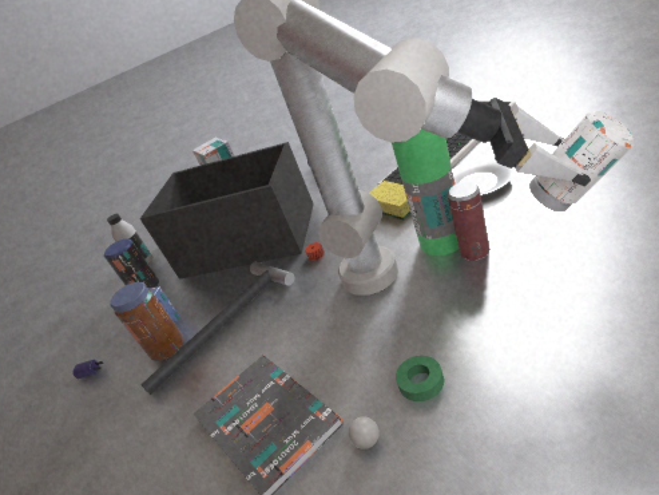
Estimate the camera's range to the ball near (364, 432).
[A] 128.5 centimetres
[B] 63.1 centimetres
B
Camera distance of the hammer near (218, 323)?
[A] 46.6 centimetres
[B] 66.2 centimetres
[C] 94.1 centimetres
C
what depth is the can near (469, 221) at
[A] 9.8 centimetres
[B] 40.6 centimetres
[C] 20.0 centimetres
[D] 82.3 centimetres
D
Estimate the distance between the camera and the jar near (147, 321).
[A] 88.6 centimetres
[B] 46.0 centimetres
A
